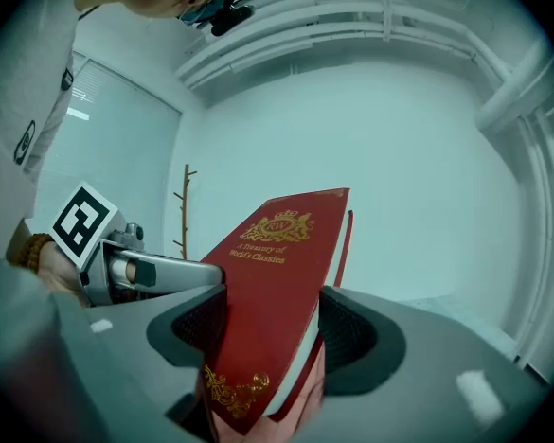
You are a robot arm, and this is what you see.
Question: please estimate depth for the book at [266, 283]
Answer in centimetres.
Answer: 10.1

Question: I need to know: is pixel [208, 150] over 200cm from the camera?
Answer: No.

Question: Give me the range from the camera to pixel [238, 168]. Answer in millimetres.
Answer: 1123

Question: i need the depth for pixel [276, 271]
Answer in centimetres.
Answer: 10.6

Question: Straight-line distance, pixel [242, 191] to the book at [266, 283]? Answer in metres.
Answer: 1.068

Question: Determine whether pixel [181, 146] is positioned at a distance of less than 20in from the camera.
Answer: No.

